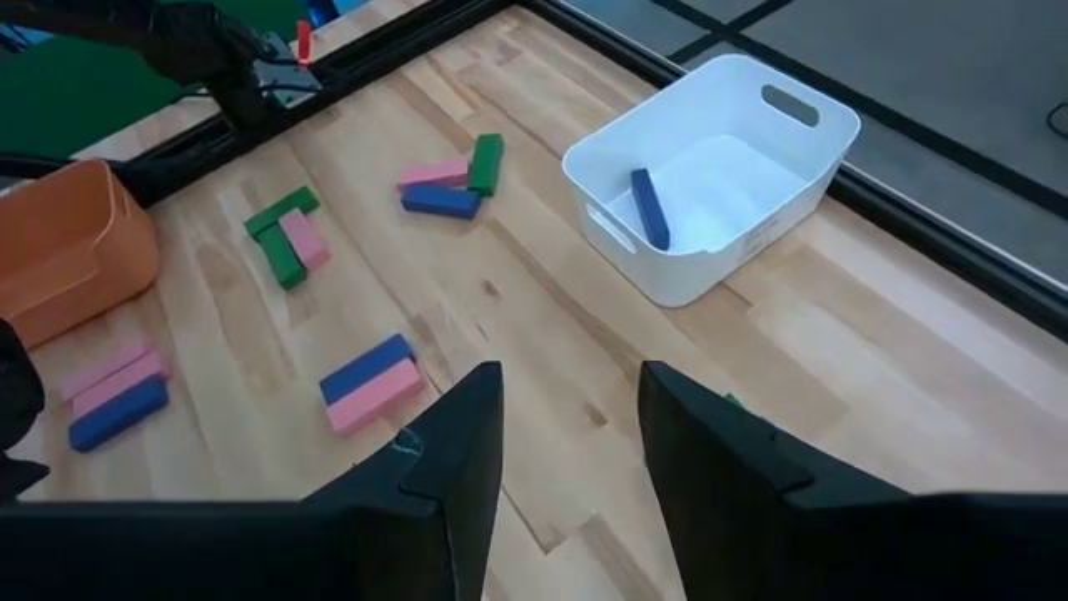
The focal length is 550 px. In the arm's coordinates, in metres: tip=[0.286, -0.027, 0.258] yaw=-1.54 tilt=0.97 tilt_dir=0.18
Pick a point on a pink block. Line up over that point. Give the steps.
Pink block: at (397, 383)
Spot straight below the gripper: (639, 573)
Gap right in the image: about -0.169 m
Gap up in the image: about 0.132 m
Image right, in the arm's axes = (cos(yaw), sin(yaw)) = (cos(-1.54), sin(-1.54)) = (0.031, -1.000)
Image up, in the arm's axes = (-sin(yaw), cos(yaw)) = (1.000, 0.031)
Move = gap right * image right + gap up * image up = -0.169 * (0.031, -1.000) + 0.132 * (1.000, 0.031) = (0.127, 0.173) m
New position = tip + move = (0.286, -0.027) + (0.127, 0.173) = (0.413, 0.146) m
Length of the move = sqrt(0.127^2 + 0.173^2) = 0.215 m
Lined up before the move (within 0.02 m)? 0.215 >= 0.02, so no
